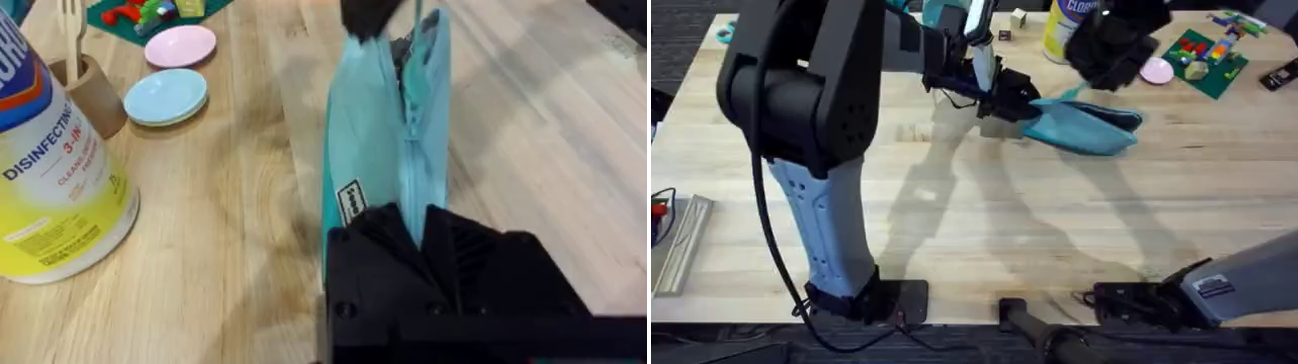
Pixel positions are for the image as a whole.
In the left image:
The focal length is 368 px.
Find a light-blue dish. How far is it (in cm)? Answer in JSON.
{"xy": [167, 96], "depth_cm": 36.0}
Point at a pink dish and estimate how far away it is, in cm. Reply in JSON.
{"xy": [180, 45], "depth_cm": 41.9}
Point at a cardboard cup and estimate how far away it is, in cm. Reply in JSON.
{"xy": [89, 89], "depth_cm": 31.1}
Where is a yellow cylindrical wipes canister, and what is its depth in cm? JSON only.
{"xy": [45, 172], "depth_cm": 20.5}
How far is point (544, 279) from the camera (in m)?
0.128
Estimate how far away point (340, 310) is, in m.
0.124
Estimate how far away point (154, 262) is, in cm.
26.4
